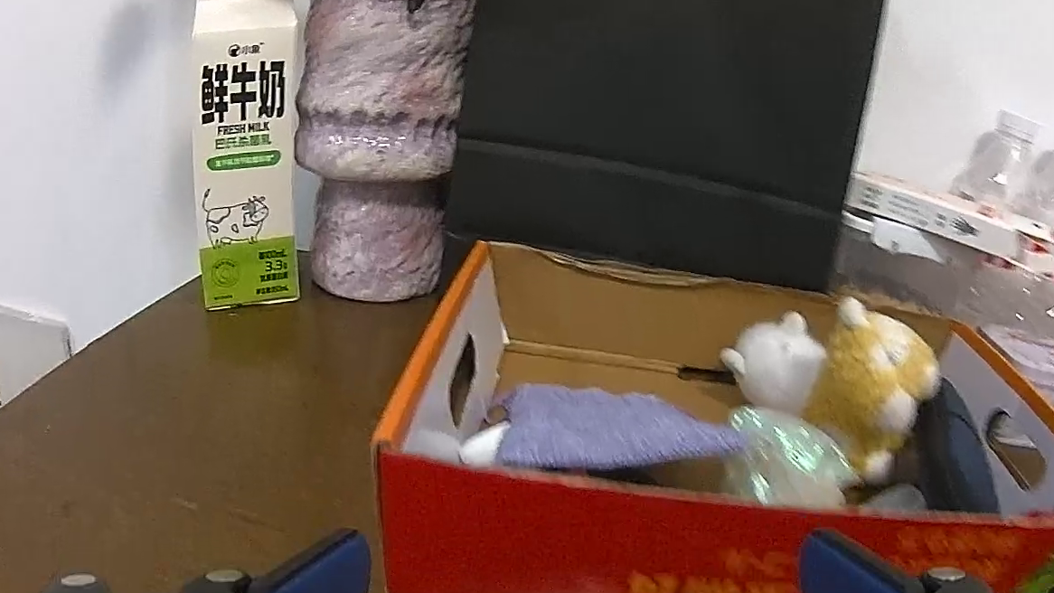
Q: For the white plush toy located at (777, 359), is its width over 0.1 metres? (yes/no)
A: No
Q: How far back from the lens is the red cardboard box, in m? A rough figure will do.
A: 0.21 metres
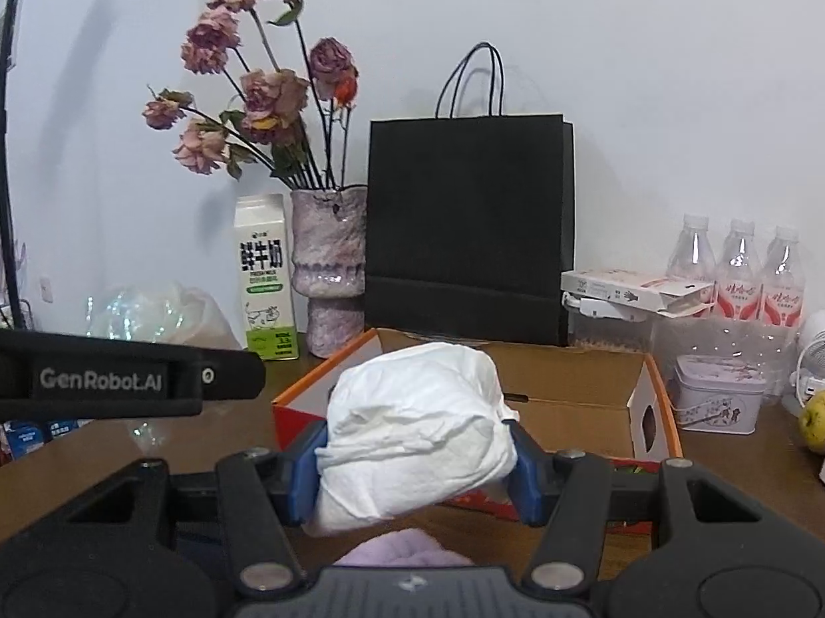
Q: How far back from the lens is the white carton located at (267, 310), in m? A rough figure will do.
A: 0.67 metres
